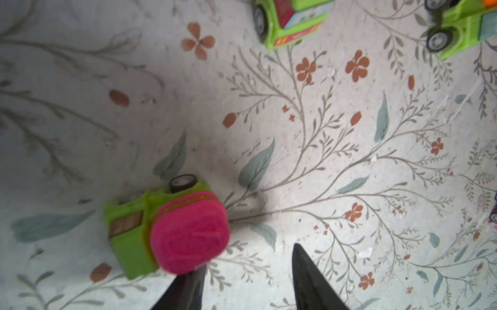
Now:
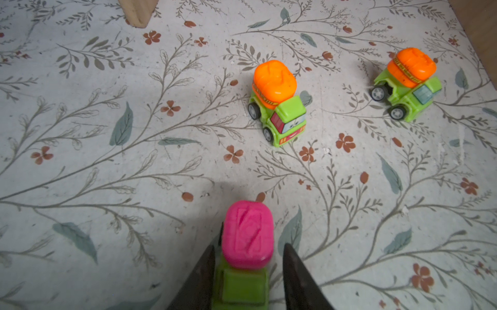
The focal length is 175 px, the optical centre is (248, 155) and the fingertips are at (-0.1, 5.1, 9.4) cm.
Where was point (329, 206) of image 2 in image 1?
[306, 143]
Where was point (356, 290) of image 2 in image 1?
[300, 217]
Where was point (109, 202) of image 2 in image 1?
out of view
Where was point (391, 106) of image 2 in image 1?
[439, 25]
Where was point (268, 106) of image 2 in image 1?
out of view
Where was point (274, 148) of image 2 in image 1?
[264, 49]
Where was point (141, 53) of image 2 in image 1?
out of view
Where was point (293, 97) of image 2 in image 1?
out of view
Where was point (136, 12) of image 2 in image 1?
out of view
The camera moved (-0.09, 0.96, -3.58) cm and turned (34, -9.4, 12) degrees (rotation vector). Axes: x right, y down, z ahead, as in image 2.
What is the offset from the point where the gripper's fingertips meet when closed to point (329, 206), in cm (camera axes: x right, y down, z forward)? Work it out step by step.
Same point in image 1: (306, 143)
Lens distortion: small, but non-square pixels can throw off triangulation
Depth by eye ~ 12.5 cm
Right of the camera ~ 5.8 cm
Down from the camera ~ 3.4 cm
From the fingertips = (right, down, depth) - fingertips = (5.8, 3.4, 12.5) - (-0.1, 5.1, 9.4) = (5.9, -1.7, 3.1) cm
Between the fingers? no
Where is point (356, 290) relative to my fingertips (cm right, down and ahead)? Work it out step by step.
Same point in image 1: (300, 217)
Lens distortion: small
With the camera's turn undone = (300, 217) rotated by (-34, 9.4, -12) degrees = (412, 378)
Parallax in y = 378 - 290 = 88 px
Pixels from centre = 378 - 155 = 223 px
Depth = (focal length * move down - pixels from centre * move ahead) / parallax = (175 * 0.96 - 223 * (-3.58)) / 88 = (168 - (-798.34)) / 88 = 966.34 / 88 = 11.0 cm
Right of the camera ~ 6.8 cm
Down from the camera ~ 8.0 cm
From the fingertips = (right, down, depth) - fingertips = (6.8, 8.0, 11.0) - (-0.1, 5.1, 9.4) = (6.9, 2.9, 1.6) cm
Between the fingers? no
